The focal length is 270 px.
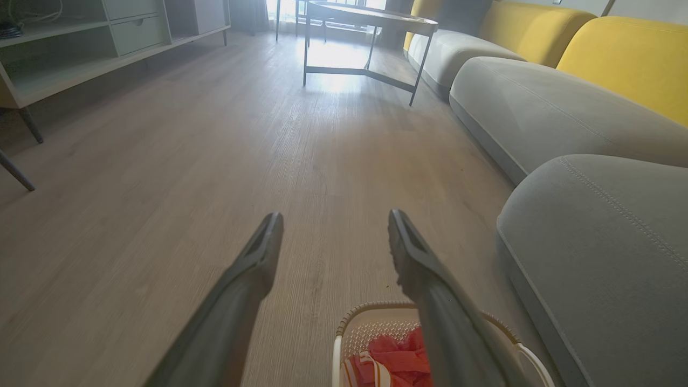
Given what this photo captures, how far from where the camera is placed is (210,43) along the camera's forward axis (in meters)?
2.264

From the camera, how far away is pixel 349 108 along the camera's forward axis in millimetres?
1469

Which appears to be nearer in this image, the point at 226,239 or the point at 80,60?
the point at 226,239

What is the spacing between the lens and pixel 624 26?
3.802 feet

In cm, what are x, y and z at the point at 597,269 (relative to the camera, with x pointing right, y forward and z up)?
(41.7, 42.2, -12.6)

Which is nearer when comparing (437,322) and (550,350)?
(437,322)

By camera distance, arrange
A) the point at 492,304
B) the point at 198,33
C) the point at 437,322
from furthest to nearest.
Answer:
the point at 198,33 > the point at 492,304 > the point at 437,322

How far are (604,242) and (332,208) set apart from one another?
24.18 inches

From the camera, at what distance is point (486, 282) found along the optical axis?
674 millimetres

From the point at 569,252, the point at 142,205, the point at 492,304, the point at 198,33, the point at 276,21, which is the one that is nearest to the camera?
the point at 569,252

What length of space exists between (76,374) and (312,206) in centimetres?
59.8

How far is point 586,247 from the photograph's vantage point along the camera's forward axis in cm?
44.5

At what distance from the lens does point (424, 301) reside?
0.069 metres

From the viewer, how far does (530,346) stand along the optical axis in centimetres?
55.6

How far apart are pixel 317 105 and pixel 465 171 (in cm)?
84.4

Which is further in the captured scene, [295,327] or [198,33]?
[198,33]

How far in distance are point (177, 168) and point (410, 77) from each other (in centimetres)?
191.0

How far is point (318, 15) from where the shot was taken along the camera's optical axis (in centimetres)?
143.4

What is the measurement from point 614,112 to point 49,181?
174.7 cm

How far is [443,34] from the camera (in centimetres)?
198.6

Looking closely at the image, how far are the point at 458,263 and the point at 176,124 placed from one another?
47.64 inches

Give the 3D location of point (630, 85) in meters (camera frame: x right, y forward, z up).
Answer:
(1.276, 1.094, 0.477)

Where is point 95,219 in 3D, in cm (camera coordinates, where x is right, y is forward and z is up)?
(-66.6, 68.0, -7.1)
